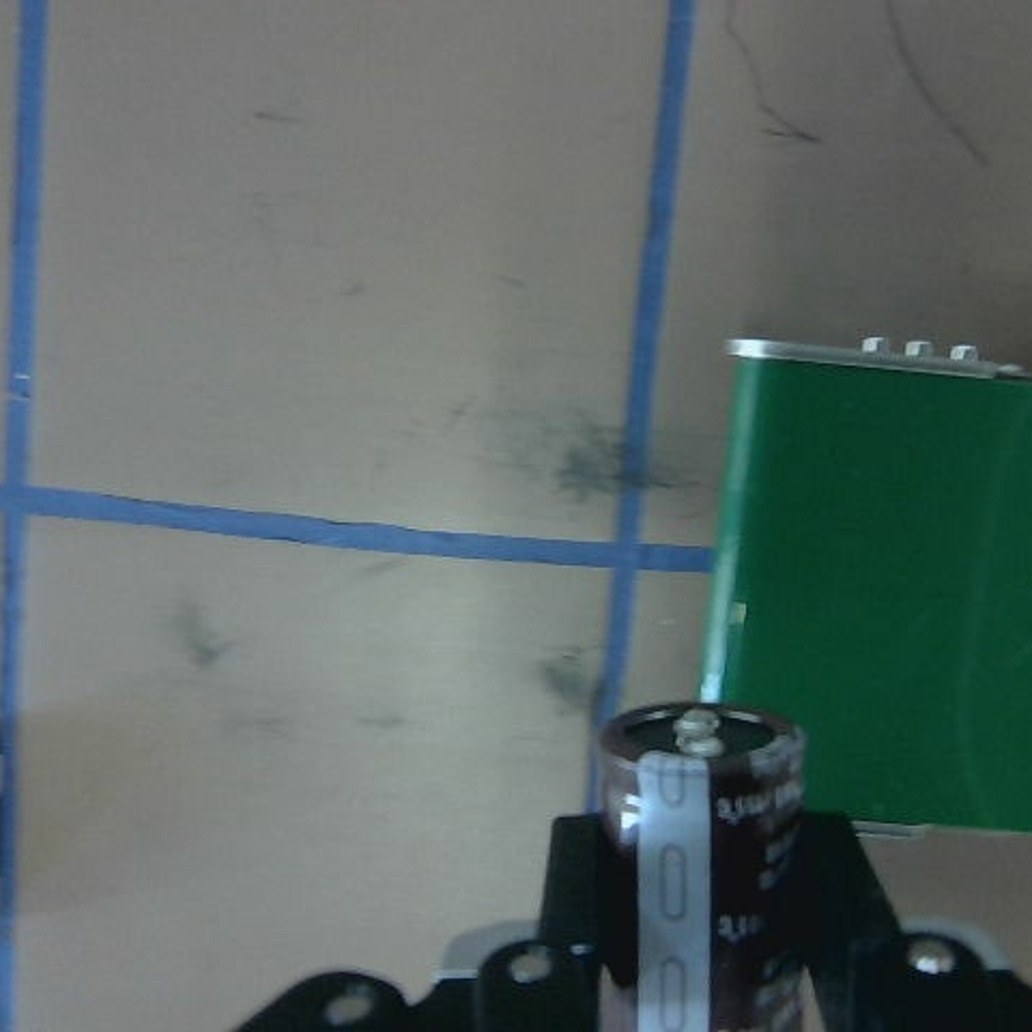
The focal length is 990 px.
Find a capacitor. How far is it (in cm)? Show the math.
Pixel: (697, 779)
Endpoints: (615, 867), (790, 867)
Apparent span = 790 - 615 = 175 px
Actual span ≈ 2.4 cm
Depth = focal length × actual span / apparent span = 990 × 2.4 / 175 = 13.6 cm
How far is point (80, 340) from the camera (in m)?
0.384
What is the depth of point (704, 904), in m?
0.133
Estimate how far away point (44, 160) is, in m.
0.376
